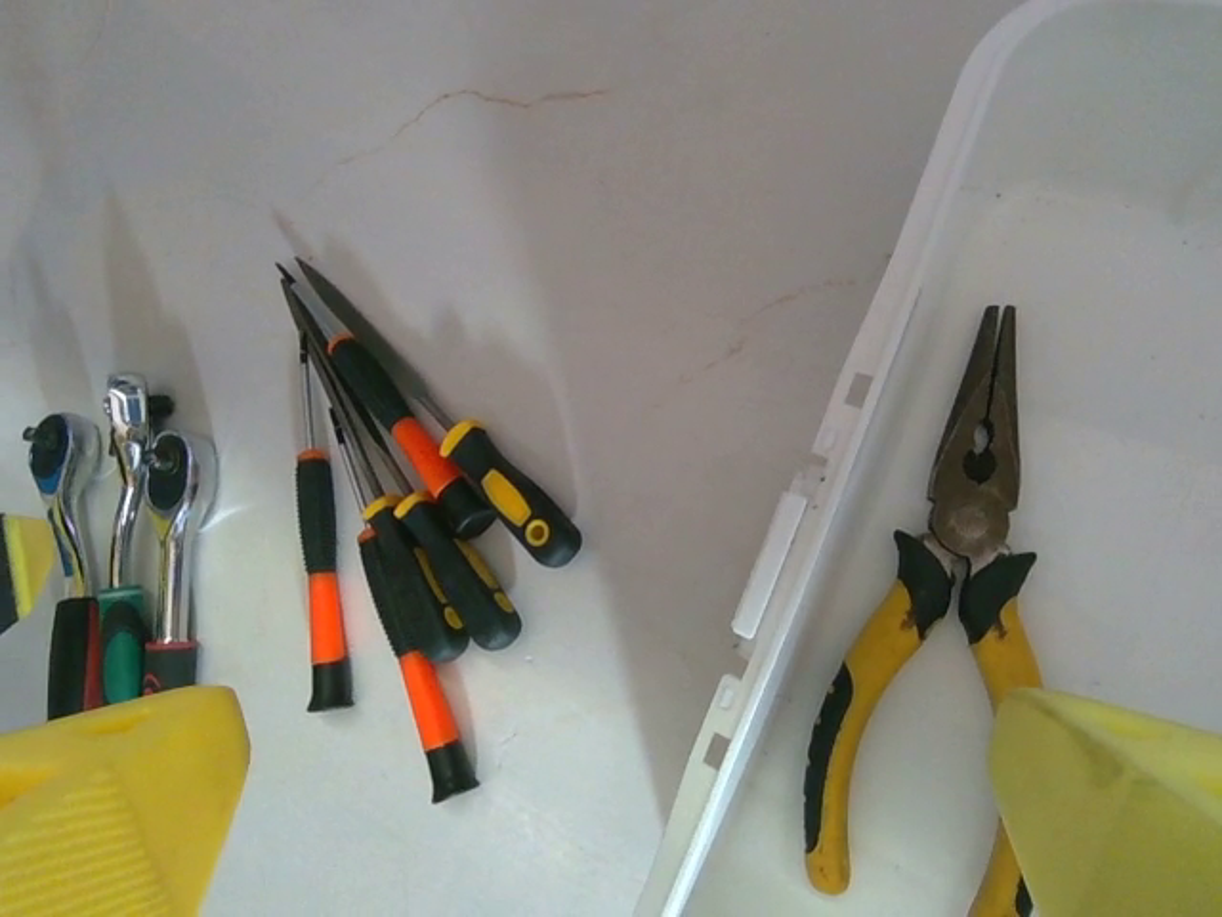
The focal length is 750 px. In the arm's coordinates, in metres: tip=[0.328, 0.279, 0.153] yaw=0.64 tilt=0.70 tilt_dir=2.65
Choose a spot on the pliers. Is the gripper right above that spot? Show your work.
Pliers: at (972, 524)
Spot straight below the gripper: (725, 667)
Offset right in the image ≈ 0.055 m
Offset up in the image ≈ 0.032 m
Image right, in the arm's axes = (cos(yaw), sin(yaw)) = (cos(0.64), sin(0.64)) = (0.802, 0.597)
Image up, in the arm's axes = (-sin(yaw), cos(yaw)) = (-0.597, 0.802)
Move = offset right * image right + offset up * image up = 0.055 * (0.802, 0.597) + 0.032 * (-0.597, 0.802) = (0.025, 0.058) m
Goal = tip + move = (0.328, 0.279) + (0.025, 0.058) = (0.353, 0.337) m
Distance to move = sqrt(0.025^2 + 0.058^2) = 0.063 m
Lined up (within 0.02 m)? 0.063 >= 0.02, so no
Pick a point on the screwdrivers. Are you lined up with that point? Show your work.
Screwdrivers: at (411, 537)
Spot straight below the gripper: (725, 667)
Offset right in the image ≈ -0.120 m
Offset up in the image ≈ 0.030 m
Image right, in the arm's axes = (cos(yaw), sin(yaw)) = (cos(0.64), sin(0.64)) = (0.802, 0.597)
Image up, in the arm's axes = (-sin(yaw), cos(yaw)) = (-0.597, 0.802)
Move = offset right * image right + offset up * image up = -0.120 * (0.802, 0.597) + 0.030 * (-0.597, 0.802) = (-0.114, -0.048) m
Goal = tip + move = (0.328, 0.279) + (-0.114, -0.048) = (0.214, 0.231) m
Distance to move = sqrt((-0.114)^2 + (-0.048)^2) = 0.124 m
Lined up (within 0.02 m)? 0.124 >= 0.02, so no
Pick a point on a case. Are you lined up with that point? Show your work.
Case: at (863, 373)
Spot straight below the gripper: (725, 667)
Offset right in the image ≈ 0.030 m
Offset up in the image ≈ 0.060 m
Image right, in the arm's axes = (cos(yaw), sin(yaw)) = (cos(0.64), sin(0.64)) = (0.802, 0.597)
Image up, in the arm's axes = (-sin(yaw), cos(yaw)) = (-0.597, 0.802)
Move = offset right * image right + offset up * image up = 0.030 * (0.802, 0.597) + 0.060 * (-0.597, 0.802) = (-0.012, 0.066) m
Goal = tip + move = (0.328, 0.279) + (-0.012, 0.066) = (0.316, 0.345) m
Distance to move = sqrt((-0.012)^2 + 0.066^2) = 0.067 m
Lined up (within 0.02 m)? 0.067 >= 0.02, so no
